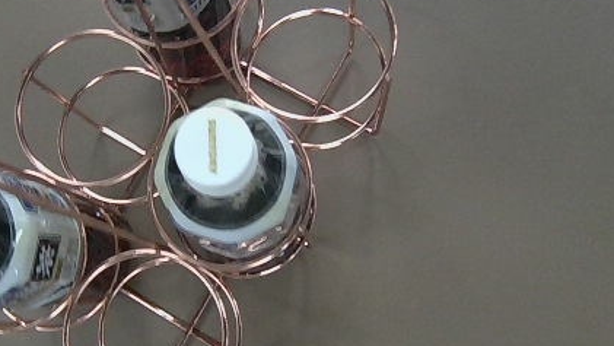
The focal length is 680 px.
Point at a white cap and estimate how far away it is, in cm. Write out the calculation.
Location: (213, 145)
Endpoints: (195, 111), (235, 191)
Apparent size = √((235 - 195)² + (191 - 111)²) = 89 px
True size ≈ 3.3 cm
Distance from the camera = focal length · true size / apparent size = 680 · 3.3 / 89 = 25.2 cm
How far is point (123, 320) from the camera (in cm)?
45.9
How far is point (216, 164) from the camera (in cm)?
25.2
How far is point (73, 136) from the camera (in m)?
0.485
